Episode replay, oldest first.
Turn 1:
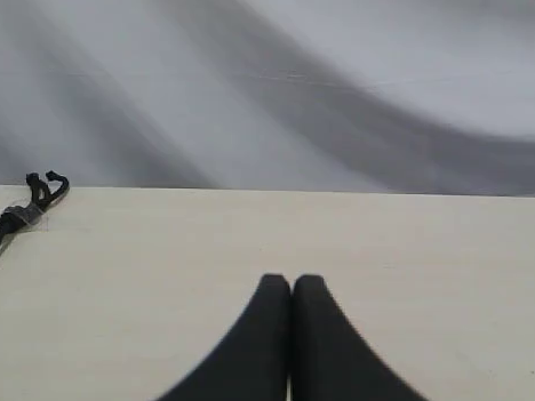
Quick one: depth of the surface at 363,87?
79.9 cm
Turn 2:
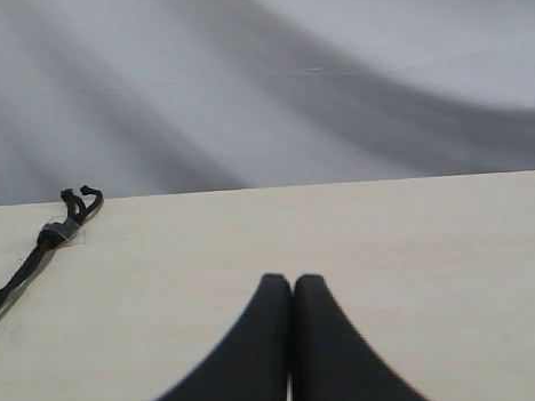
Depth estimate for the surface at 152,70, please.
82.8 cm
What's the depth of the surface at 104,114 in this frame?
87.7 cm
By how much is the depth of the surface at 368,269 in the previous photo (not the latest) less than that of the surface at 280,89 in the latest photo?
27.2 cm
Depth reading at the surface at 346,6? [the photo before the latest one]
74.6 cm
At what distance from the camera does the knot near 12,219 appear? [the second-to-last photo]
60.8 cm
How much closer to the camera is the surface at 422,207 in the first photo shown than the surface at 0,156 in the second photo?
26.7 cm
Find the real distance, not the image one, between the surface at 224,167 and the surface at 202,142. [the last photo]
5.6 cm
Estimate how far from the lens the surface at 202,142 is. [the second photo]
88.4 cm
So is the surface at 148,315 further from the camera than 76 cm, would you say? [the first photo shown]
no
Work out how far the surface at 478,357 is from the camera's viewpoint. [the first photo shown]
43.5 cm
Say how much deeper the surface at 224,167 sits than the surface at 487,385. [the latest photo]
51.9 cm
